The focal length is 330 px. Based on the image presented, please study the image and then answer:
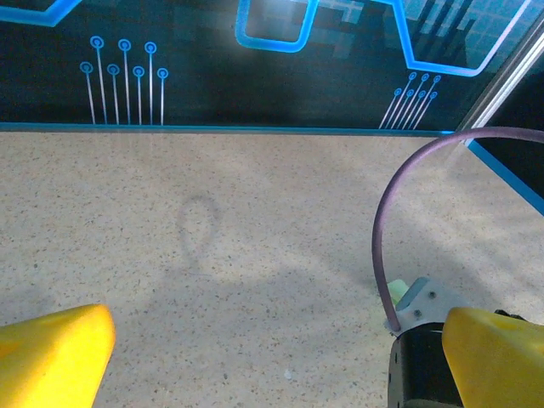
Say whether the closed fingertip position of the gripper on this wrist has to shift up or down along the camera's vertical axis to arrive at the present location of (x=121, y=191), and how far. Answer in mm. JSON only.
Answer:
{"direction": "up", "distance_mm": 51}

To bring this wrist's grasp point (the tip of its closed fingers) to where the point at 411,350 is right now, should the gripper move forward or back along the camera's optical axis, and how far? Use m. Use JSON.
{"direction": "forward", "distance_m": 0.079}

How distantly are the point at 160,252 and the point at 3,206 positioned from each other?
196 millimetres

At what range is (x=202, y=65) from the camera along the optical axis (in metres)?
0.558

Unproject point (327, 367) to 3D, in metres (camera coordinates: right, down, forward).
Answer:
(0.059, 0.175, 0.351)

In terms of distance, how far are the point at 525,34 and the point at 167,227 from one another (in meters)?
0.868

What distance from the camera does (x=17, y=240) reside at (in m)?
0.368

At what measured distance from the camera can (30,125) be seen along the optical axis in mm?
519

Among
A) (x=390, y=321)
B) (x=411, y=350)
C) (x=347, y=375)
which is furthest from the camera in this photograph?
(x=347, y=375)

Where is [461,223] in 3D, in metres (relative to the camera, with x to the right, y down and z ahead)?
(0.341, 0.035, 0.592)

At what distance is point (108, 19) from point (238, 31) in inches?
7.60

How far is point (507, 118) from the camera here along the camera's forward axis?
82.0 centimetres

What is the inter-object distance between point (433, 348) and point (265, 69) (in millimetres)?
543

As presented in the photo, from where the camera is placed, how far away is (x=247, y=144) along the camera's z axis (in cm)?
60.5

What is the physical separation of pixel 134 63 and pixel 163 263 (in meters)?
0.330

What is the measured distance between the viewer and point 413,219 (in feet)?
1.858

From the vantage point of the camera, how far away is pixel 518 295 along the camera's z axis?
49.8 cm

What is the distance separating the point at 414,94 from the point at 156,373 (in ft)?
2.471

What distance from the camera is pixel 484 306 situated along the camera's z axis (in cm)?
46.6

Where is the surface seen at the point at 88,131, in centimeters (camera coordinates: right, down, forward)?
(-30.1, -11.9, 54.0)

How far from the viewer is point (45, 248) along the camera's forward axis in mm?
369

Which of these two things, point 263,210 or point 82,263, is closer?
point 82,263

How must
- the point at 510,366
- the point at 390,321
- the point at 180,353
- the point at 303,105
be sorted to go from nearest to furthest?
1. the point at 510,366
2. the point at 390,321
3. the point at 180,353
4. the point at 303,105

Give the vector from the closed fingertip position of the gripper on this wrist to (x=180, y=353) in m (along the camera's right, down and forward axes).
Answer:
(-0.092, 0.114, 0.233)

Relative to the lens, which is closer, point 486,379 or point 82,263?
point 486,379

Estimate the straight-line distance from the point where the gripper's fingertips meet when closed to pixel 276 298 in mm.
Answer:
312

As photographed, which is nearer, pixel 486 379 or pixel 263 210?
pixel 486 379
